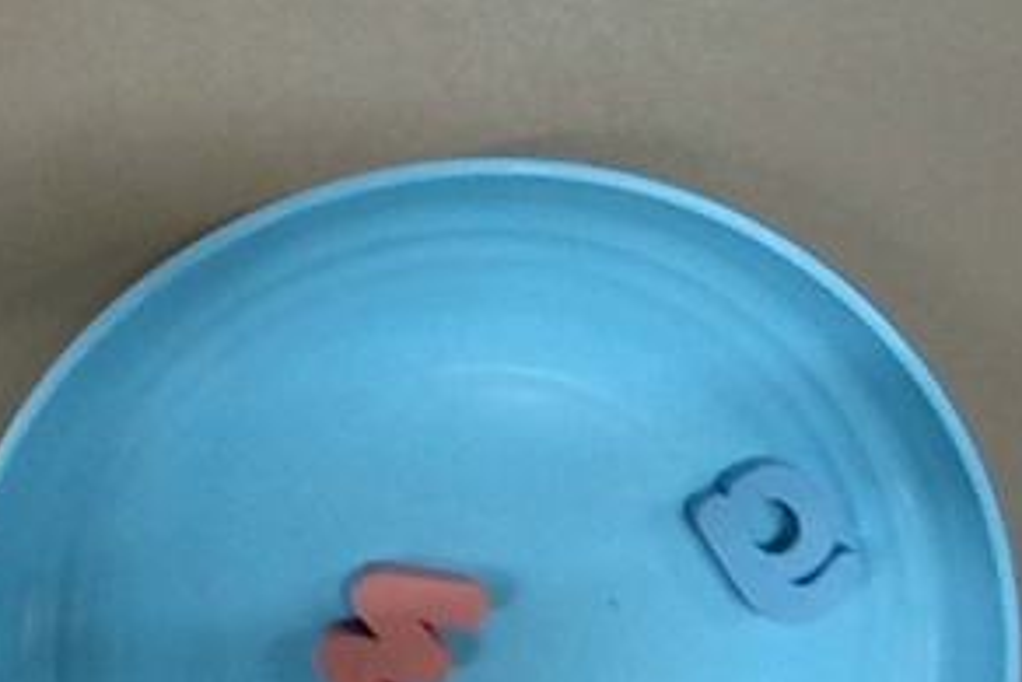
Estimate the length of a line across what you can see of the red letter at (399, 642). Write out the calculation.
Actual span ≈ 2.1 cm
Edge pixels: (354, 613), (448, 673)
Span in the image = √((448 - 354)² + (673 - 613)²) = 112 px
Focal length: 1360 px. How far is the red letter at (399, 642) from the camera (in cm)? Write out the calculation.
Depth = focal length × actual span / span in the image = 1360 × 2.1 / 112 = 25.5 cm
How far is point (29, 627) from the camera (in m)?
0.25
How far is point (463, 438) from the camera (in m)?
0.26
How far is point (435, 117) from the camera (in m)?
0.25
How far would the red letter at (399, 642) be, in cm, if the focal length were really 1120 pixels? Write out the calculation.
Depth = focal length × actual span / span in the image = 1120 × 2.1 / 112 = 21.0 cm
